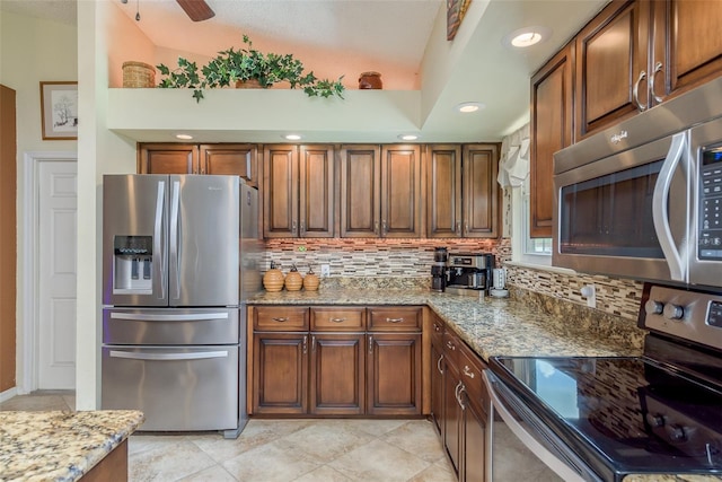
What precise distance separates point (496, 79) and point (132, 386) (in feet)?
9.70

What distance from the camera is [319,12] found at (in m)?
2.55

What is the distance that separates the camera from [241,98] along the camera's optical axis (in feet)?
9.00

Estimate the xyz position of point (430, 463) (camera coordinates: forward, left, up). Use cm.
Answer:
(221, -42, -134)

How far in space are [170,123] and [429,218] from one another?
2132 millimetres

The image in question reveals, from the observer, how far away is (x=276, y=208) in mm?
3076

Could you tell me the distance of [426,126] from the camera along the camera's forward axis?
8.78 feet

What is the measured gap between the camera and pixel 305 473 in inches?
83.5

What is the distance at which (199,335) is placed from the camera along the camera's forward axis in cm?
249

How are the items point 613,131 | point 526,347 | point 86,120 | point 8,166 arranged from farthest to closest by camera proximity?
point 8,166 → point 86,120 → point 526,347 → point 613,131

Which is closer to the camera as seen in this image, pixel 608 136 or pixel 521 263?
pixel 608 136

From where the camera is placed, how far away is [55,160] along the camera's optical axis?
10.6ft

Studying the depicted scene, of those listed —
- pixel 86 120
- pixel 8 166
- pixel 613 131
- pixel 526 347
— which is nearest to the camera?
pixel 613 131

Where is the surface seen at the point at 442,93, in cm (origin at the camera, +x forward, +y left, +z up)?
(210, -47, 85)

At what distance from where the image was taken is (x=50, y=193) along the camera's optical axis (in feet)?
10.6

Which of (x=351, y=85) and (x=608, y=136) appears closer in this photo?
(x=608, y=136)

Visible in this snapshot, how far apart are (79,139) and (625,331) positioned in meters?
3.40

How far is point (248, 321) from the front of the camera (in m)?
2.69

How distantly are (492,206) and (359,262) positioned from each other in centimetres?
125

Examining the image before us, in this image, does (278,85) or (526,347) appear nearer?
(526,347)

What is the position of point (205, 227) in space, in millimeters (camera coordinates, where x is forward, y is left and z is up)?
(2488, 1051, 92)

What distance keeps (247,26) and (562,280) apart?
2.85 meters

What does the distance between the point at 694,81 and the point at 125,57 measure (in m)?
3.51
